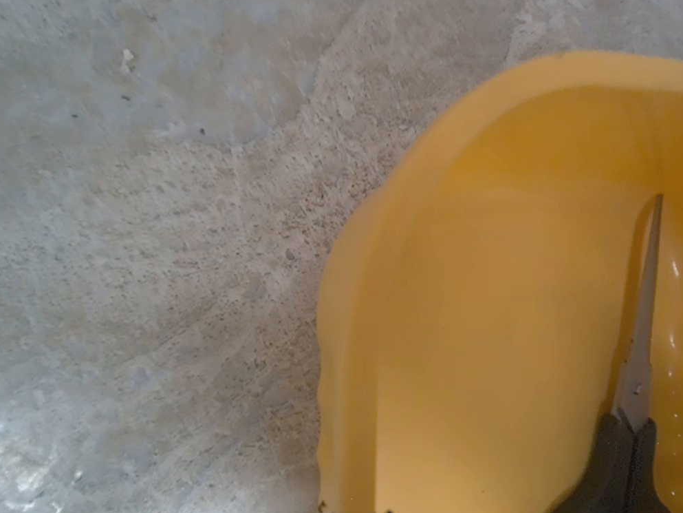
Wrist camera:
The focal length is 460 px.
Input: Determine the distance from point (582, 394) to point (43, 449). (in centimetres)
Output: Roughly 16.0 centimetres in a straight line.
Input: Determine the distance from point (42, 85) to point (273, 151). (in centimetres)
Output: Roughly 5.4 centimetres in a straight line.
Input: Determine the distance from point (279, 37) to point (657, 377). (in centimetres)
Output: Roughly 16.9 centimetres in a straight line.
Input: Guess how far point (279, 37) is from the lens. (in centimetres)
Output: Somewhere near 12.6 centimetres.
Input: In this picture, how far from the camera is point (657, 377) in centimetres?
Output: Maybe 16.4 centimetres.
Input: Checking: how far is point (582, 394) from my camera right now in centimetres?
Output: Looks like 15.4 centimetres.
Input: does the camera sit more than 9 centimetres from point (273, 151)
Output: Yes.
